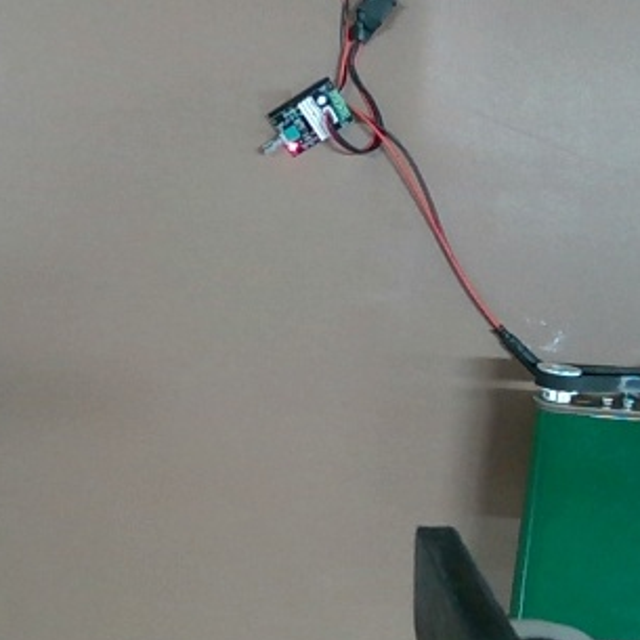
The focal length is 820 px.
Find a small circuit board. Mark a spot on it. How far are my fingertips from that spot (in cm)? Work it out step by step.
Where the fingertips would meet: pixel (180, 549), depth ≈ 16.4 cm
Small circuit board: pixel (311, 116), depth ≈ 55.6 cm
Ahead = object depth - fingertip depth = 55.6 - 16.4 = 39.2 cm
Right of the fingertips ≈ 6.5 cm
Down from the fingertips ≈ -14.8 cm
Distance = √(ahead² + right² + down²) = √(39.2² + 6.5² + (-14.8)²) = 42.4 cm
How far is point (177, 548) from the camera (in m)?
0.593
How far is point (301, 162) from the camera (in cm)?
57.0
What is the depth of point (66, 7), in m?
0.559
